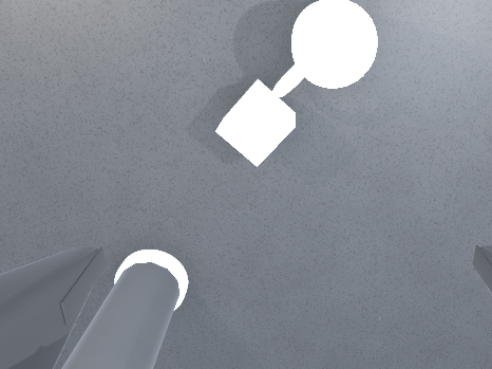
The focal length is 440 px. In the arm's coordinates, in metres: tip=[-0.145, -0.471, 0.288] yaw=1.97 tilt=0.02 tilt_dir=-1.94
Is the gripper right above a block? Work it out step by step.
Block: at (257, 123)
Spot straight below the gripper: (292, 79)
Gap right in the image ≈ -0.035 m
Gap up in the image ≈ -0.045 m
Image right, in the arm's axes = (cos(yaw), sin(yaw)) = (cos(1.97), sin(1.97)) = (-0.389, 0.921)
Image up, in the arm's axes = (-sin(yaw), cos(yaw)) = (-0.921, -0.389)
Move = gap right × image right + gap up × image up = -0.035 × (-0.389, 0.921) + (-0.045) × (-0.921, -0.389) = (0.055, -0.015) m
Target = tip + move = (-0.145, -0.471) + (0.055, -0.015) = (-0.090, -0.486) m
Distance to move = √(0.055² + (-0.015)²) = 0.057 m
Lined up (within 0.02 m)? 0.057 ≥ 0.02, so no
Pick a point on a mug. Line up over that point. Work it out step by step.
Mug: at (330, 45)
Spot straight below the gripper: (292, 79)
Gap right in the image ≈ 0.039 m
Gap up in the image ≈ 0.023 m
Image right, in the arm's axes = (cos(yaw), sin(yaw)) = (cos(1.97), sin(1.97)) = (-0.389, 0.921)
Image up, in the arm's axes = (-sin(yaw), cos(yaw)) = (-0.921, -0.389)
Move = gap right × image right + gap up × image up = 0.039 × (-0.389, 0.921) + 0.023 × (-0.921, -0.389) = (-0.036, 0.027) m
Target = tip + move = (-0.145, -0.471) + (-0.036, 0.027) = (-0.181, -0.444) m
Distance to move = √((-0.036)² + 0.027²) = 0.045 m
Lined up before moving (within 0.02 m)? 0.045 ≥ 0.02, so no
